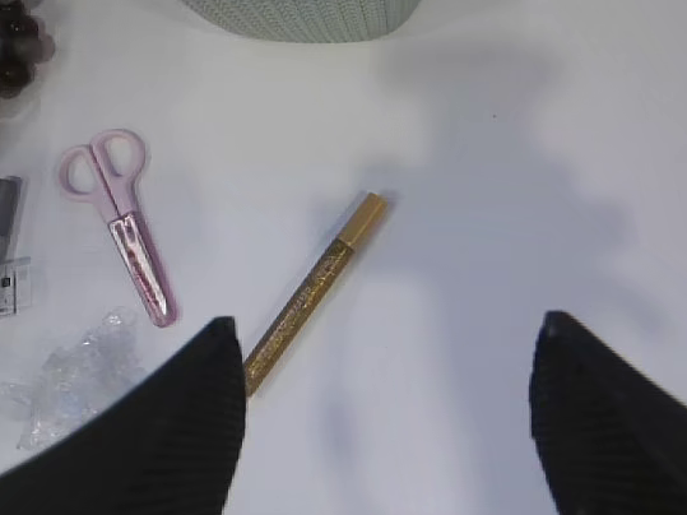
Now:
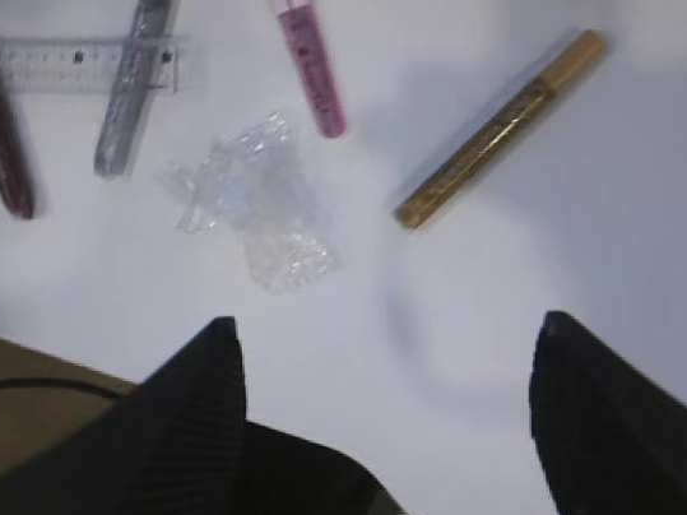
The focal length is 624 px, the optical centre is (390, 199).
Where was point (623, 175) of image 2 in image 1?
[426, 310]
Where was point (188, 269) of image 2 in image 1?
hidden
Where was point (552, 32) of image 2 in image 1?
[345, 199]
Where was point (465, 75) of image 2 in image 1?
[279, 248]
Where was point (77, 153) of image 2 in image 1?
out of view
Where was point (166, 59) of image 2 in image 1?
[5, 283]
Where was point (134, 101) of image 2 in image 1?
out of view
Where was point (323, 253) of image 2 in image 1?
hidden
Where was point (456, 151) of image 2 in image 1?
[280, 316]
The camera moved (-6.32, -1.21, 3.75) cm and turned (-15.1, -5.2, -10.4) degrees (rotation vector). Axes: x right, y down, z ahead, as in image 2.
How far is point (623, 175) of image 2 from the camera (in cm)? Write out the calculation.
In image 1: (426, 310)
Lens distortion: small
With the camera's turn undone = (426, 310) rotated by (15.1, 5.2, 10.4) degrees = (477, 155)
Disparity in x = 477 - 623 = -146 px
Pixels from centre = 477 - 390 = 87 px
Depth = (focal length * move right - pixels from centre * move ahead) / disparity = (624 * (-6.32) - 87 * 3.75) / (-146) = (-3943.68 - 326.25) / (-146) = -4269.93 / (-146) = 29.2 cm
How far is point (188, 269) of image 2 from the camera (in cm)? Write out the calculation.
In image 1: hidden, so can't triangulate
Depth ≈ 33.1 cm
